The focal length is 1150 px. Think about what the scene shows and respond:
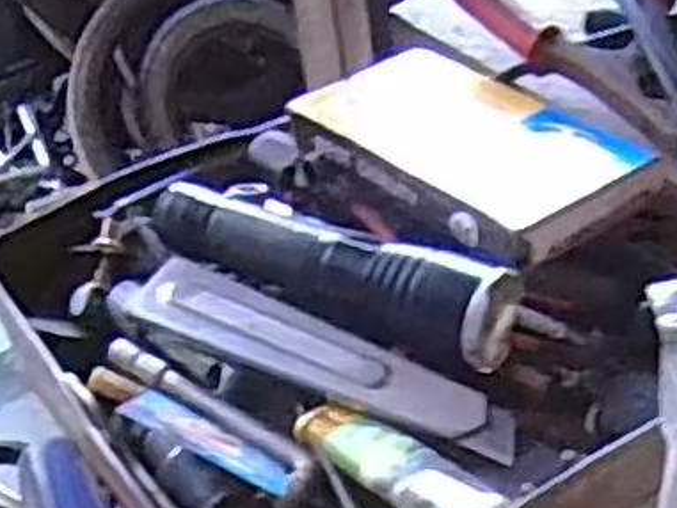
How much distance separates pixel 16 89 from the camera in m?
2.55

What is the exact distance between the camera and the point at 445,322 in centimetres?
38.0

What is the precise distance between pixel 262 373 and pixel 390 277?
0.06 m

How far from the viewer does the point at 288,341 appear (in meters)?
0.41

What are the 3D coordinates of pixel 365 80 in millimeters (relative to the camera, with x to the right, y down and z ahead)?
(12, -74, 503)

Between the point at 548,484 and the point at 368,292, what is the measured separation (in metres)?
0.10

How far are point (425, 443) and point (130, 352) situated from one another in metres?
0.13

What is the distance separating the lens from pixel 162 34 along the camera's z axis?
7.307ft

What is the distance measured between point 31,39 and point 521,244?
2.32 metres

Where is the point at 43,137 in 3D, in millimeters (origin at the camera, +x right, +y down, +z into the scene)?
(-618, -240, 2463)

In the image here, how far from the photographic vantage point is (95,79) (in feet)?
7.27

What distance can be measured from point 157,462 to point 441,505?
0.362 ft

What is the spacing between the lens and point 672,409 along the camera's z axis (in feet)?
1.04

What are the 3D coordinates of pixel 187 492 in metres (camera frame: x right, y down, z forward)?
(-0.050, 0.080, 0.380)

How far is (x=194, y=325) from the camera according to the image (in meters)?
0.43

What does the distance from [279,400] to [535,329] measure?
94mm

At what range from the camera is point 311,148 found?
1.570 ft

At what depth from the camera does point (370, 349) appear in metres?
0.40
